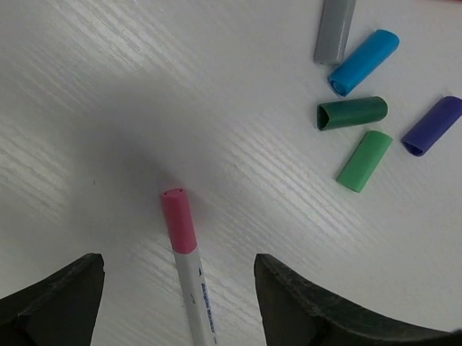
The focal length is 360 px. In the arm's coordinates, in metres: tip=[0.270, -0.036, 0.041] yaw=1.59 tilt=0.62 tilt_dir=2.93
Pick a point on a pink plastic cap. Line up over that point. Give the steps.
Pink plastic cap: pixel (179, 222)
Spot straight below the gripper: (171, 241)
Error right in the picture: about 0.004 m
Error up in the picture: about 0.010 m
Picture right, in the arm's axes = (cos(yaw), sin(yaw)) = (cos(1.59), sin(1.59)) = (-0.019, 1.000)
Picture up, in the arm's axes = (-sin(yaw), cos(yaw)) = (-1.000, -0.019)
Move = error right * picture right + error up * picture up = 0.004 * (-0.019, 1.000) + 0.010 * (-1.000, -0.019) = (-0.010, 0.004) m
Goal = tip + move = (0.270, -0.036) + (-0.010, 0.004) = (0.260, -0.032) m
Length of the move = sqrt((-0.010)^2 + 0.004^2) = 0.011 m
Lined up to begin with (within 0.02 m)? 0.011 < 0.02, so yes
